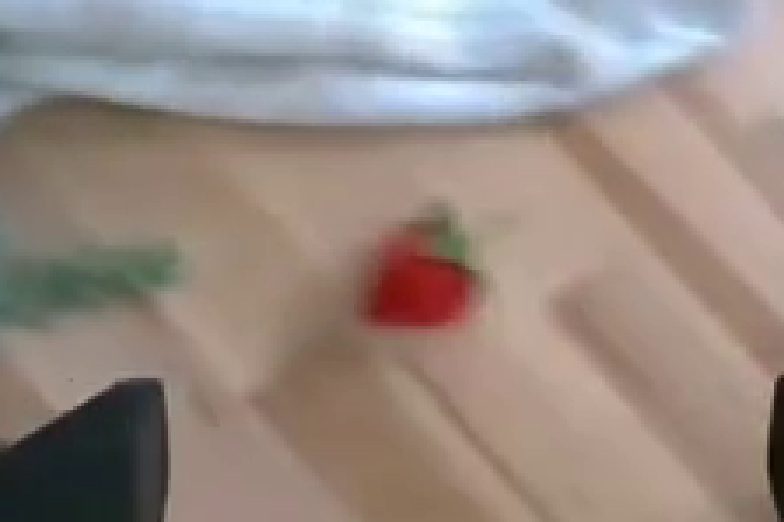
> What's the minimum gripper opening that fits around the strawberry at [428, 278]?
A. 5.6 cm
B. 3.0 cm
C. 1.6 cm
B
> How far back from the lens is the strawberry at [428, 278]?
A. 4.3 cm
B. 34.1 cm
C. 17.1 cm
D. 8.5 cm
B
